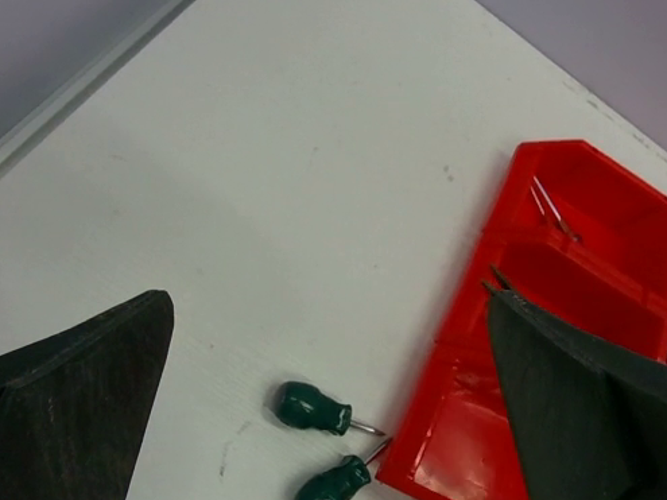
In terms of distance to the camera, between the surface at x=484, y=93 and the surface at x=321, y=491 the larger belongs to the surface at x=484, y=93.
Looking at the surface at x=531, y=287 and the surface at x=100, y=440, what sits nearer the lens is the surface at x=100, y=440.
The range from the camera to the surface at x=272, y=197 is forty-six centimetres.
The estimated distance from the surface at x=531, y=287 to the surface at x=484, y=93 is twenty-three centimetres.
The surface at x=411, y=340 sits forty-six centimetres from the camera.
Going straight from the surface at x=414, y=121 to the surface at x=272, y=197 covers eighteen centimetres.
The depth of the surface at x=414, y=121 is fifty-four centimetres.
